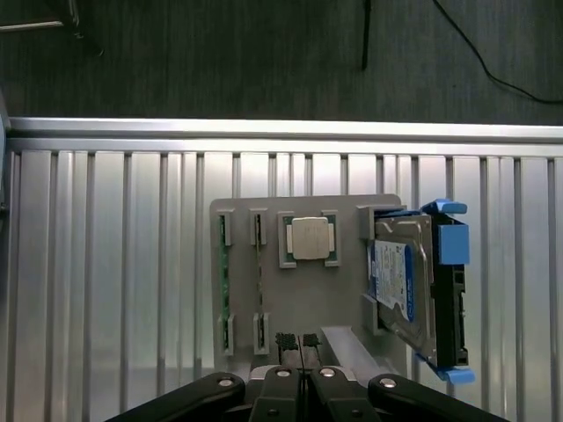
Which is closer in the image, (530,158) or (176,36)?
(530,158)

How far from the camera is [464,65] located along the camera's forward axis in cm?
128.1

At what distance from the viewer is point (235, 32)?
1239 mm

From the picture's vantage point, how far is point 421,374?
1.246 feet

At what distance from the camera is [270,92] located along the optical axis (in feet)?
4.037

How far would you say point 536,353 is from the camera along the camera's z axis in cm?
38.5

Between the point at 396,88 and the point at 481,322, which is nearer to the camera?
the point at 481,322

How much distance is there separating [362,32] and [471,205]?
3.608 ft

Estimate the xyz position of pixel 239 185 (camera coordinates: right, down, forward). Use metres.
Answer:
(-0.045, -0.032, 0.383)

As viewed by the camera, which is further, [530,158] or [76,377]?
[530,158]

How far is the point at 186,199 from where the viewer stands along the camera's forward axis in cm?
37.9

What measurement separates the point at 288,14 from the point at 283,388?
1396mm

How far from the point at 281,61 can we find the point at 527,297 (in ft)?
3.622

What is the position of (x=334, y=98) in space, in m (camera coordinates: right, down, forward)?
(0.194, -0.418, 1.242)

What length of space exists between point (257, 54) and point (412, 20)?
0.595m

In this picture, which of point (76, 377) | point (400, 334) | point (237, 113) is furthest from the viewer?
point (237, 113)

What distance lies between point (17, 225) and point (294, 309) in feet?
1.027

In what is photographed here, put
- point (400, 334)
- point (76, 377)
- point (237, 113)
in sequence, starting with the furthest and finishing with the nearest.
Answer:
point (237, 113), point (76, 377), point (400, 334)

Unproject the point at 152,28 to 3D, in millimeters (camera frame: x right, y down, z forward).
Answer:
(-458, -667, 1226)

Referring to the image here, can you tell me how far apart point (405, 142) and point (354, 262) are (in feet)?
0.486

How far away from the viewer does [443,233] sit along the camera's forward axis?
22.4 cm

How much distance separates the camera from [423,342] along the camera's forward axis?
242mm

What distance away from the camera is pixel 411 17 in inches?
50.44
